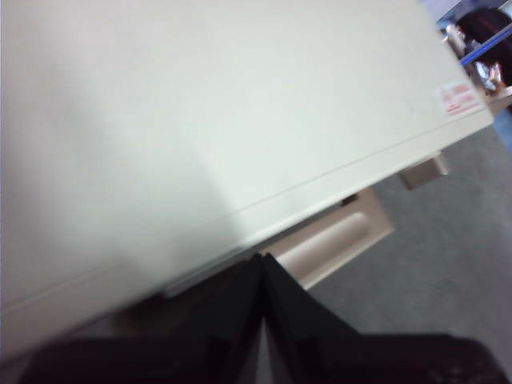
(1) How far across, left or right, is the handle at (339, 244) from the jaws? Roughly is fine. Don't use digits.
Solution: Four centimetres right.
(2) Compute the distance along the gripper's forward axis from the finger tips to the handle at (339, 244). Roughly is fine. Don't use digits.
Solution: Four centimetres.
